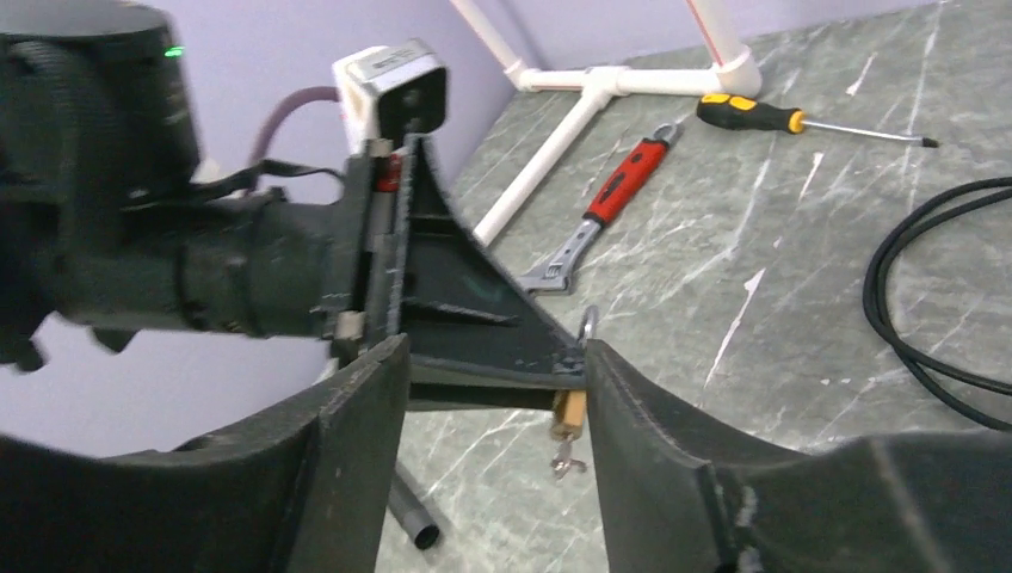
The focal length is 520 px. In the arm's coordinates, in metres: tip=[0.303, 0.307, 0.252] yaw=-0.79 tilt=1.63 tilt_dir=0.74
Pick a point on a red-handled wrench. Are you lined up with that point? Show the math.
Red-handled wrench: pixel (545, 279)
Where the gripper would land, going straight down: (763, 557)
Offset right in the image: about -0.116 m
Offset up in the image: about 0.265 m
Image right, in the arm's axes = (cos(yaw), sin(yaw)) = (cos(-0.79), sin(-0.79)) = (0.704, -0.710)
Image up, in the arm's axes = (-sin(yaw), cos(yaw)) = (0.710, 0.704)
Move = offset right * image right + offset up * image up = -0.116 * (0.704, -0.710) + 0.265 * (0.710, 0.704) = (0.106, 0.269) m
Goal = tip + move = (0.303, 0.307) + (0.106, 0.269) = (0.409, 0.576) m
Distance to move = sqrt(0.106^2 + 0.269^2) = 0.289 m
Lined up (within 0.02 m)? 0.289 >= 0.02, so no
